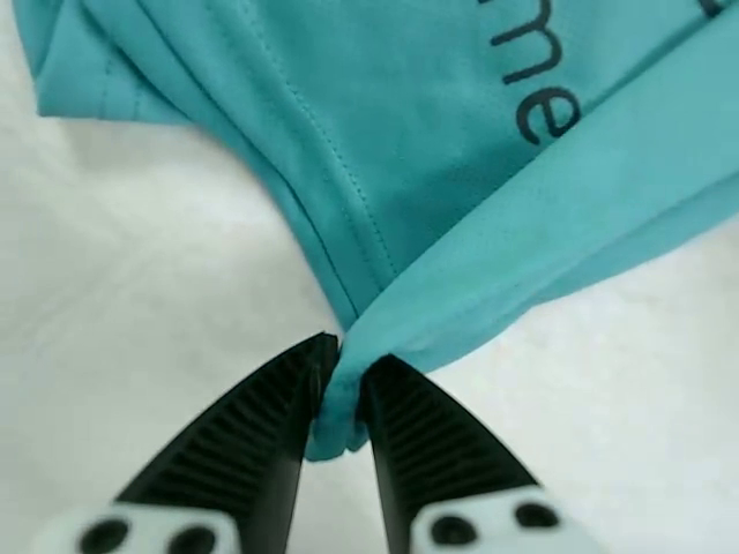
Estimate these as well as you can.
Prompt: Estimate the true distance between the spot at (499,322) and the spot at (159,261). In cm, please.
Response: 10 cm

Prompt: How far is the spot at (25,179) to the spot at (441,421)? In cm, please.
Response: 14 cm

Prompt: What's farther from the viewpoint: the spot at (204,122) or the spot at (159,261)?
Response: The spot at (159,261)

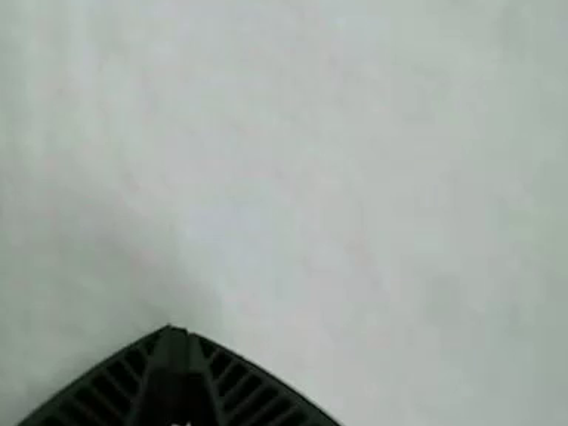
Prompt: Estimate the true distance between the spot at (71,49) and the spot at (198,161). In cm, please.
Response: 3 cm

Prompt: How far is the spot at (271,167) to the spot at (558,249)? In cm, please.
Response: 5 cm

